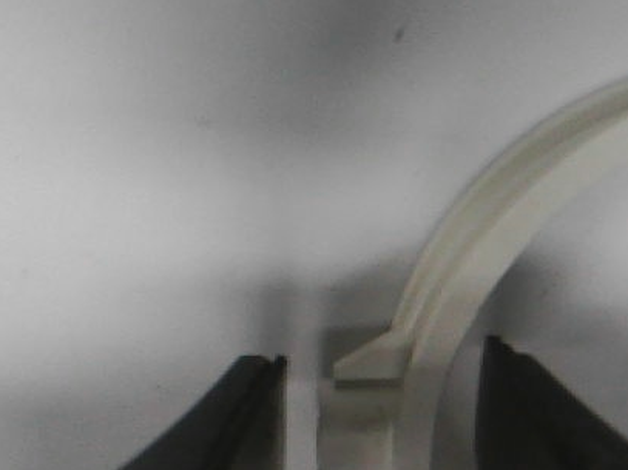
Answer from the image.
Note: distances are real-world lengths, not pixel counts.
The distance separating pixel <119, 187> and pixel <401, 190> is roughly 4.6 cm.
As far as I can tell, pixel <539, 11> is 12.2 cm from the camera.
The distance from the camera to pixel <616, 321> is 13.7 cm.
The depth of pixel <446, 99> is 12.5 cm.
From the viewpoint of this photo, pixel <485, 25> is 12.2 cm away.
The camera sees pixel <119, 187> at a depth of 12.6 cm.
